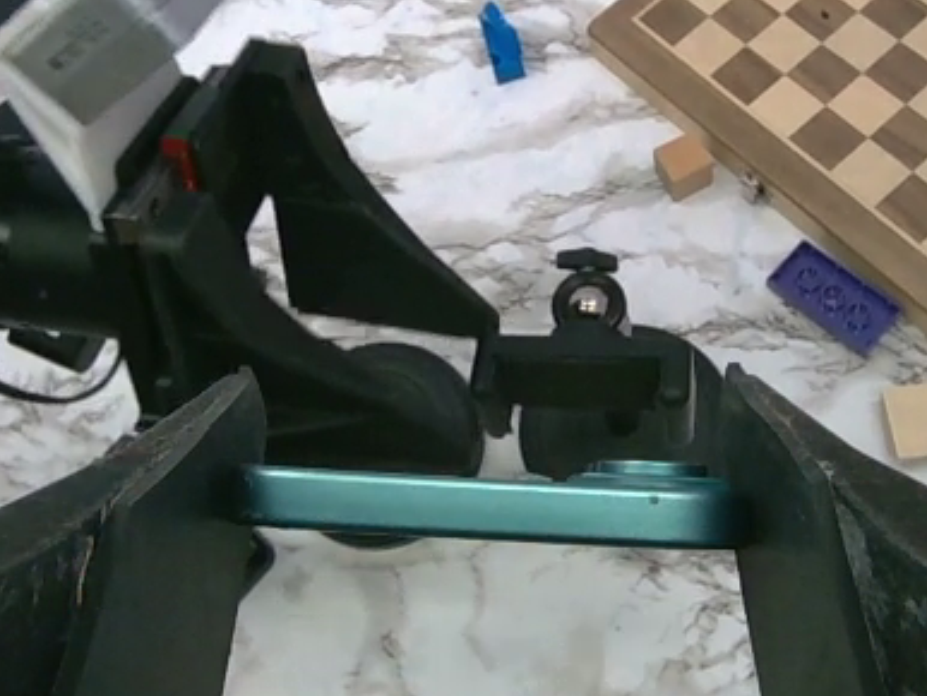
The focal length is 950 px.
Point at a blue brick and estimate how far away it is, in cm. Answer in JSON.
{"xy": [834, 301], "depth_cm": 49.6}
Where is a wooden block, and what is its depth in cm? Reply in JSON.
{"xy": [925, 421], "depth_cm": 45.3}
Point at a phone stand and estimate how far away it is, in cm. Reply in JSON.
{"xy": [589, 373], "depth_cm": 30.9}
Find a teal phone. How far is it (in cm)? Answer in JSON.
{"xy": [483, 507], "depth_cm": 12.2}
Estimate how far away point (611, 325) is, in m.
0.328
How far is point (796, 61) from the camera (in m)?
0.541
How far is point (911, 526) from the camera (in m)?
0.085
